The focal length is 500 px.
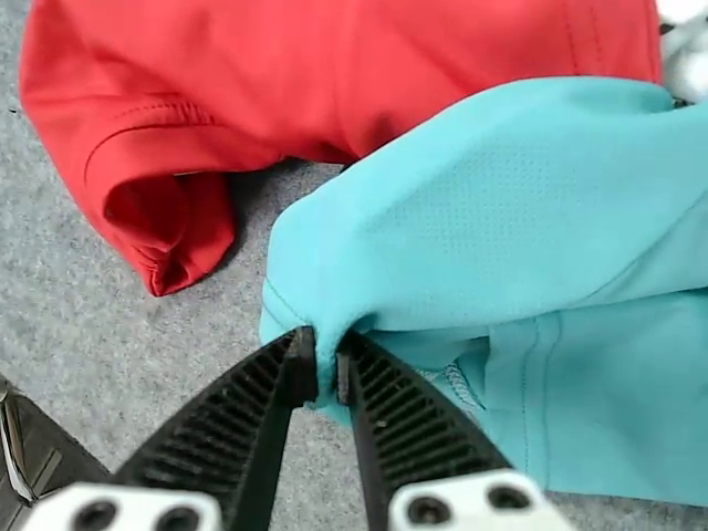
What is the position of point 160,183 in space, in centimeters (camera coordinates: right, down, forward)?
(-7.4, -3.2, 20.8)

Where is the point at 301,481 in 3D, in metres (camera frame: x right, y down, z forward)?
(-0.017, 0.098, 0.224)

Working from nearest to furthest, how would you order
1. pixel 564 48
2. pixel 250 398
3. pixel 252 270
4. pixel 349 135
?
1. pixel 250 398
2. pixel 564 48
3. pixel 349 135
4. pixel 252 270

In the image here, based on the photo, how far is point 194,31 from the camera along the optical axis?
0.17 m

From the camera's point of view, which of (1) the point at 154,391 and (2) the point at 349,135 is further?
(1) the point at 154,391

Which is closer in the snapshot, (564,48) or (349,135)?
(564,48)

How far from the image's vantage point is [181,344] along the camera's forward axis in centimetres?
24.0

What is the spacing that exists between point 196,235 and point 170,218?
1.4cm

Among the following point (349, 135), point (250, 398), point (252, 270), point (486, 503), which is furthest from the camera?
point (252, 270)

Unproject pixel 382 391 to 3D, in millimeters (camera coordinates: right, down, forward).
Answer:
(8, 27, 102)

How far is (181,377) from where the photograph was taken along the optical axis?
240 mm

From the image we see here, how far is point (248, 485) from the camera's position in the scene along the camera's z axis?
82 millimetres

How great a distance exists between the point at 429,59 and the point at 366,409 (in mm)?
98

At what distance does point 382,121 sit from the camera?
0.513 ft

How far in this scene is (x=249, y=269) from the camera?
0.750ft

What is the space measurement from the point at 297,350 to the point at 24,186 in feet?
0.74

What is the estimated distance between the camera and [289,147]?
18.5 cm

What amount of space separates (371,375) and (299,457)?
132mm

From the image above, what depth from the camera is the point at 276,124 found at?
0.574 ft

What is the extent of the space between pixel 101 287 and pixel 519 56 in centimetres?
21.8

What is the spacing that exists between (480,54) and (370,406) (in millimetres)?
96

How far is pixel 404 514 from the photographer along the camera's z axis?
71 millimetres

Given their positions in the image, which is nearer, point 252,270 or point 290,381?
point 290,381
